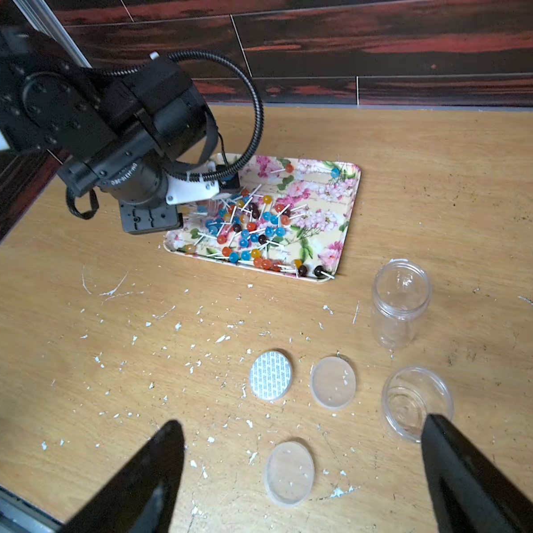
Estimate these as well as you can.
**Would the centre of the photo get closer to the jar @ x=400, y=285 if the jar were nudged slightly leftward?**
Yes.

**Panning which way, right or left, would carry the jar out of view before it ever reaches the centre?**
Left.

